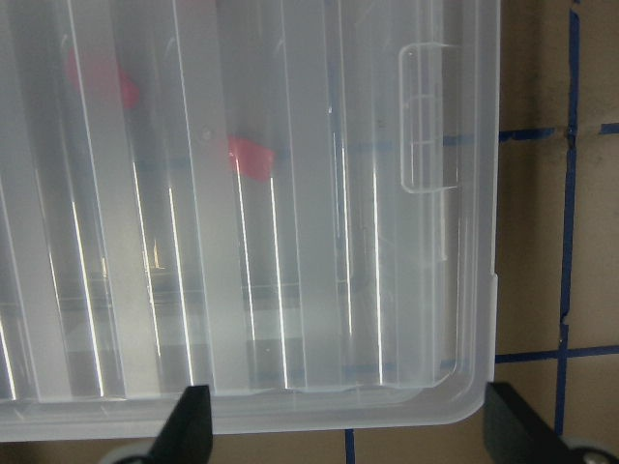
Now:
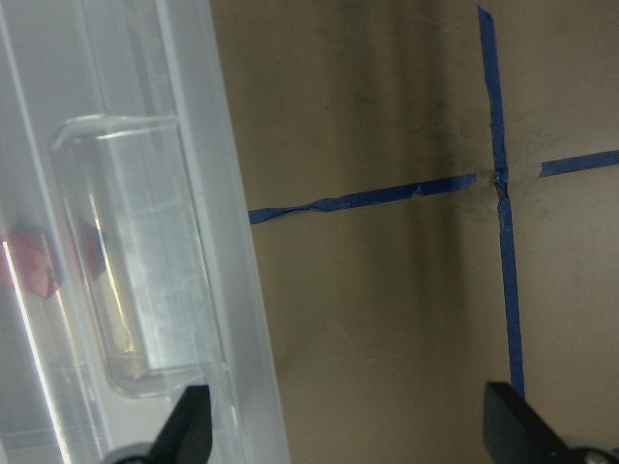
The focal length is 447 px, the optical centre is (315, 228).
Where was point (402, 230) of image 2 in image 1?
[498, 164]
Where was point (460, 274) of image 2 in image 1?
[535, 200]
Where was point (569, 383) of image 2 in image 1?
[603, 289]
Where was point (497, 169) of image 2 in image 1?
[570, 126]
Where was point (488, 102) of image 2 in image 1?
[569, 77]
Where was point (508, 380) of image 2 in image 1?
[559, 282]
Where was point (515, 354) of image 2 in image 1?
[566, 264]
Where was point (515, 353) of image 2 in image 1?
[567, 263]
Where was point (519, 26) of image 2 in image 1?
[597, 25]
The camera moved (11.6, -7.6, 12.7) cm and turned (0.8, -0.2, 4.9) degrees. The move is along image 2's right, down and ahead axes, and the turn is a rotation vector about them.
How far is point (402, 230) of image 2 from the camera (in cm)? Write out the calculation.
Same point in image 1: (498, 164)
Lens distortion: small
Without the rotation = (498, 164) rotated by (-0.8, 0.2, -4.9) degrees = (494, 155)
Disparity in x = 494 - 402 = 92 px
Pixels from centre = 494 - 315 = 179 px
Depth = (focal length * move right - pixels from centre * move ahead) / disparity = (447 * 11.6 - 179 * 12.7) / 92 = (5185.2 - 2273.3) / 92 = 2911.9 / 92 = 31.7 cm
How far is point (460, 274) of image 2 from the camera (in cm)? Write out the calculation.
Same point in image 1: (535, 200)
Lens distortion: small
Without the rotation = (535, 200) rotated by (-0.8, 0.2, -4.9) degrees = (534, 187)
Disparity in y = 187 - 274 = -87 px
Pixels from centre = 187 - 228 = -41 px
Depth = (focal length * move down - pixels from centre * move ahead) / disparity = (447 * (-7.6) - (-41) * 12.7) / (-87) = (-3397.2 - (-520.7)) / (-87) = -2876.5 / (-87) = 33.1 cm
